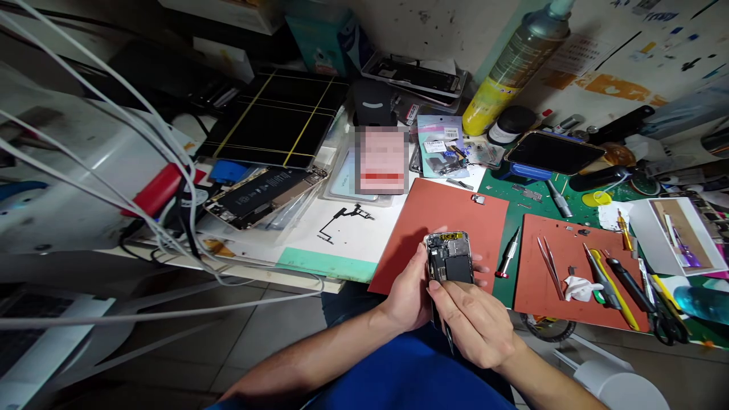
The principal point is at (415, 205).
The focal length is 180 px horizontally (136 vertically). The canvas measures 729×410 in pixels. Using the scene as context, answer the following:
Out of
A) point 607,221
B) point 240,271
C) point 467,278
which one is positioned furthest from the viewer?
point 607,221

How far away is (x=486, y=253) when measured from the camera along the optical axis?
1.014ft

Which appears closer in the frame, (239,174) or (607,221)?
(239,174)

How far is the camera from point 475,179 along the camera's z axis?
0.362 metres

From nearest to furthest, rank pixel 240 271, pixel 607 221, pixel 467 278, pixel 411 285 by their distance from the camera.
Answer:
1. pixel 411 285
2. pixel 467 278
3. pixel 240 271
4. pixel 607 221

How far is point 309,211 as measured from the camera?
294mm

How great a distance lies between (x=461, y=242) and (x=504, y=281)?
0.434 feet

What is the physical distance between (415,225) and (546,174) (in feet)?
0.857

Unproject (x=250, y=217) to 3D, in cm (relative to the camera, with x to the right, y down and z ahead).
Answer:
(-23.0, 2.2, 25.3)

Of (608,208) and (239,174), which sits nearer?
(239,174)

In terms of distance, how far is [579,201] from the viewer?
0.385m

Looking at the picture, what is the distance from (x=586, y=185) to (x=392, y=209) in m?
0.420

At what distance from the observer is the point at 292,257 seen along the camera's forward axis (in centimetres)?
27.3

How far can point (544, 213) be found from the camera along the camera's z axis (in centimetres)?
36.3

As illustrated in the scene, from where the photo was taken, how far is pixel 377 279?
0.275 meters

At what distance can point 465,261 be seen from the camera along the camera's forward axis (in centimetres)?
27.1

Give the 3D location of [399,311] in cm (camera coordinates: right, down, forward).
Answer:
(-1.8, 16.0, 20.6)

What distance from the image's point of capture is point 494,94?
28.5cm

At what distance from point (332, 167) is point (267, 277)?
0.841 feet

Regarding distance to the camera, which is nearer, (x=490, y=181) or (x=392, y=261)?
(x=392, y=261)

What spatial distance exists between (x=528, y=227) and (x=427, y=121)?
0.333m

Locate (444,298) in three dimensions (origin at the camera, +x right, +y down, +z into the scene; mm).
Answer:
(31, 131, 194)

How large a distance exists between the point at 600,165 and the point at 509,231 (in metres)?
0.261
